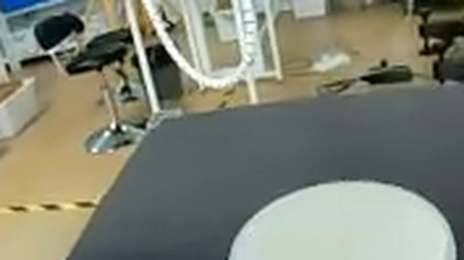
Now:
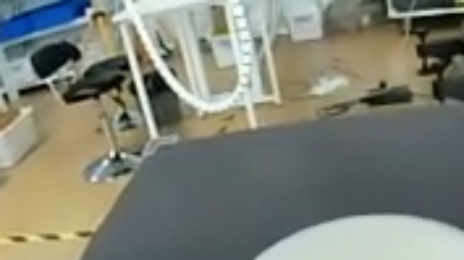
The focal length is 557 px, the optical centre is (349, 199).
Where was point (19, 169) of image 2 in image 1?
[20, 139]
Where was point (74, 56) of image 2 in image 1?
[77, 28]
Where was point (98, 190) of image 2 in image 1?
[99, 161]
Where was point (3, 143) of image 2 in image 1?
[5, 113]
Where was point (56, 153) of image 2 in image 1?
[57, 124]
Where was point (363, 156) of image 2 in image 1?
[360, 133]
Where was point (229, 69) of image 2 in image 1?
[231, 44]
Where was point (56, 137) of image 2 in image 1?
[57, 108]
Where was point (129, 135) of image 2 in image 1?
[130, 107]
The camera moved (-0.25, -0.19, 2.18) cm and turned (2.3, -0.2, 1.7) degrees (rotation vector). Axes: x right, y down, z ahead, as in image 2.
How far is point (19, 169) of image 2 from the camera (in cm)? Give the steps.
Same point in image 1: (20, 139)
Lens distortion: too large to triangulate
Depth by eye ≈ 261.5 cm
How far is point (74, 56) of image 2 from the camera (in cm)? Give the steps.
Same point in image 1: (77, 28)
Lens distortion: too large to triangulate
Depth by eye ≈ 235.4 cm
